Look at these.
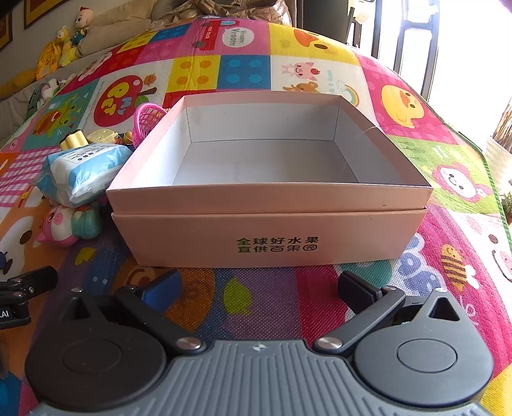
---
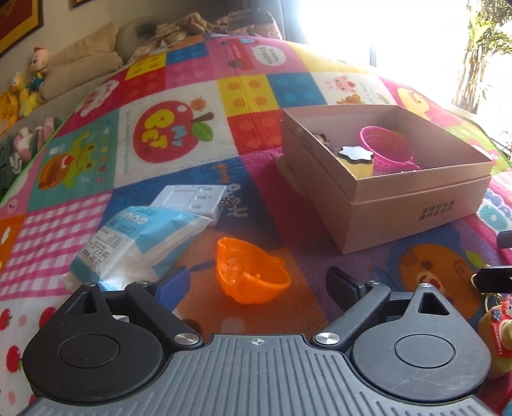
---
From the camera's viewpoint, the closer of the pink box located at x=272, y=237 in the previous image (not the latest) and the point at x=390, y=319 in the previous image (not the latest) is the point at x=390, y=319 in the previous image (not the latest).
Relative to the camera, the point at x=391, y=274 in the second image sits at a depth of 16.1 centimeters.
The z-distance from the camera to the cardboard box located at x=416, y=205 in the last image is 16.6 centimeters.
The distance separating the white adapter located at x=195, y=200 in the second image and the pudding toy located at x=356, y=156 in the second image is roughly 16.8 centimeters.
